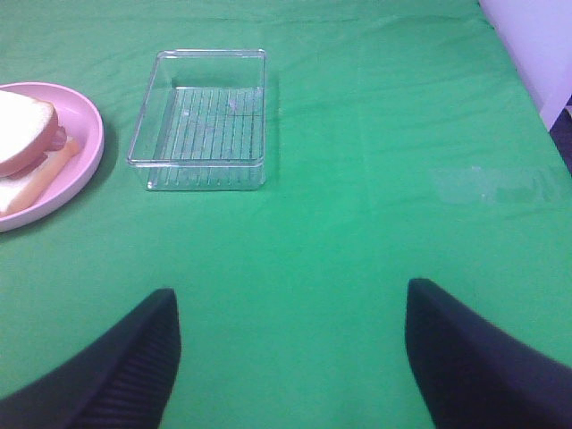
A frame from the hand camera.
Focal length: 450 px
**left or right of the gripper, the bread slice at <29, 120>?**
Left.

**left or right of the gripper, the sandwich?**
Left.

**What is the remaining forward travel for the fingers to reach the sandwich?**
33 centimetres.

